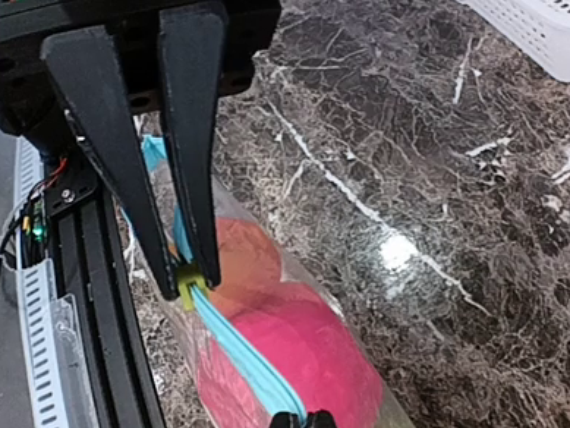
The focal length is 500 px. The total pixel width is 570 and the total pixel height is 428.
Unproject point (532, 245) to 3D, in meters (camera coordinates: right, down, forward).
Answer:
(0.174, 0.024, 0.325)

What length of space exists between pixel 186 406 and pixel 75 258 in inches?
7.50

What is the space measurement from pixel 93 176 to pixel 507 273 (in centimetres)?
39.3

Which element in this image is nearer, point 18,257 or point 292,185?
point 292,185

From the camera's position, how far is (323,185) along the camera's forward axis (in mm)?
406

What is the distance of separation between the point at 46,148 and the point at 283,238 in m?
0.293

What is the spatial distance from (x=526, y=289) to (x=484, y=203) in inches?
2.93

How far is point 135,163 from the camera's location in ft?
0.420

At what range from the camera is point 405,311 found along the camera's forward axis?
334 mm

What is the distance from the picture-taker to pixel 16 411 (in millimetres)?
387

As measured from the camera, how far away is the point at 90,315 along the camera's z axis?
0.418m

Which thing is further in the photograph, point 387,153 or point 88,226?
point 88,226

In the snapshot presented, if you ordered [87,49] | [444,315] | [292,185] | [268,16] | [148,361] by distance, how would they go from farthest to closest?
1. [292,185]
2. [148,361]
3. [444,315]
4. [268,16]
5. [87,49]

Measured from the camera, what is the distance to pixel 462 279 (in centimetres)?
33.2

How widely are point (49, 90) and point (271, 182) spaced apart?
0.279 m

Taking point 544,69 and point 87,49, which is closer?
point 87,49

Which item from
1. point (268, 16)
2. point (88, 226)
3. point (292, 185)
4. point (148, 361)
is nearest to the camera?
point (268, 16)

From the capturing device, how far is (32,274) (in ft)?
1.500

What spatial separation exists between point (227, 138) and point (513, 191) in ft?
0.850

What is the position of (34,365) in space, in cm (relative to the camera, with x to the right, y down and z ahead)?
(-22.7, 14.0, 40.5)

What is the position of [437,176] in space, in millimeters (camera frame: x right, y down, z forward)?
(118, -28, 377)

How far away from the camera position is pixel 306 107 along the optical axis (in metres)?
0.453

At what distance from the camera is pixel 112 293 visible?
418mm
